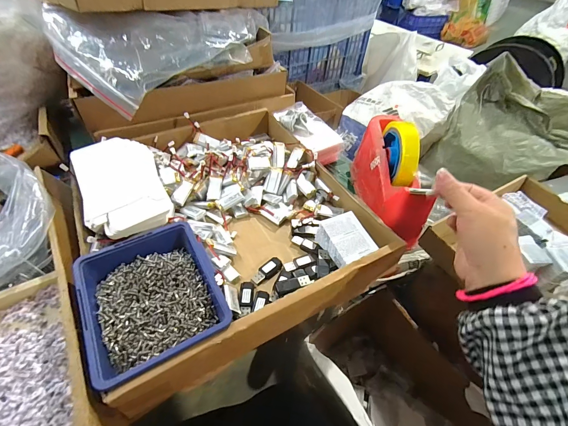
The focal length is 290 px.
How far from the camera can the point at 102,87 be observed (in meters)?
0.395

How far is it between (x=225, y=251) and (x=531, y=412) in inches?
12.71

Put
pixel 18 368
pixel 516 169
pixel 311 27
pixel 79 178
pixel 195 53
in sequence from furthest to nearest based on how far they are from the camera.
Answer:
pixel 311 27
pixel 516 169
pixel 195 53
pixel 79 178
pixel 18 368

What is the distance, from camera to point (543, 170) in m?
0.954

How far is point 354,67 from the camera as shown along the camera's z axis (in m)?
1.622

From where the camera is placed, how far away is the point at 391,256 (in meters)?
0.357

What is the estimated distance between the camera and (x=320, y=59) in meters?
1.458

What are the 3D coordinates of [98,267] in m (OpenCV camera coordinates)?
(-0.199, 0.059, 0.310)

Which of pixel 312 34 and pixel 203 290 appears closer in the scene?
pixel 203 290

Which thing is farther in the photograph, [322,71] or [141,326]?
[322,71]

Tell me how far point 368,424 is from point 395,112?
1010mm

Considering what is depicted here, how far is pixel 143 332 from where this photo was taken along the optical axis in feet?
0.930

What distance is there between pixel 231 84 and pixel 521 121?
3.555 ft

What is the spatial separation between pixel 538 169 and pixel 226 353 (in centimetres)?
115.1

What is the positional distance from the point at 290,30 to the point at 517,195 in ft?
3.594

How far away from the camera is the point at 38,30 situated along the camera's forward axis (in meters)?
0.448

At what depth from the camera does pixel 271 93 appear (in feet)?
1.930

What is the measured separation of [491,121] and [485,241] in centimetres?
105.7

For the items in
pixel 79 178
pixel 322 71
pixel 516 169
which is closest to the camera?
pixel 79 178

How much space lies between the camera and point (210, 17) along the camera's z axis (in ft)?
1.654

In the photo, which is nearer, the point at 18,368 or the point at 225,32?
the point at 18,368

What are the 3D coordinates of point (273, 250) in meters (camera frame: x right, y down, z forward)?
(-0.015, 0.052, 0.405)

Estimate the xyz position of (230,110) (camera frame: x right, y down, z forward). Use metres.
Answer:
(-0.102, -0.194, 0.548)
